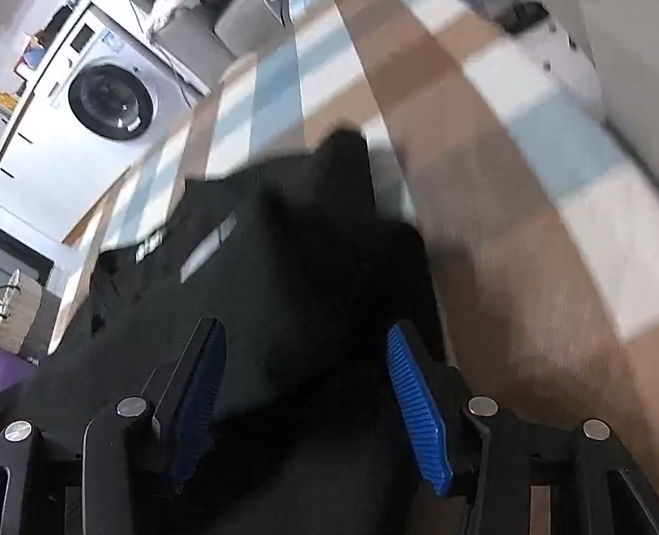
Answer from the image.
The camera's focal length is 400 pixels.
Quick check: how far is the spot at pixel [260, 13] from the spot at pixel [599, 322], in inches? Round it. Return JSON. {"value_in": 70}
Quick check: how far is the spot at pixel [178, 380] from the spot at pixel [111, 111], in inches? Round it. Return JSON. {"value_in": 100}
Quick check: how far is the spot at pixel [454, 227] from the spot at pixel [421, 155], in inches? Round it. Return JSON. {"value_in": 2}
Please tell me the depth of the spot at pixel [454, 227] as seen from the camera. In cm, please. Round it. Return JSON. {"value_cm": 19}
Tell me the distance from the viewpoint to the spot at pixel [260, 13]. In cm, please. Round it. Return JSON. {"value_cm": 146}
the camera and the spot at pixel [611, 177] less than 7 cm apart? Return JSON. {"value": false}
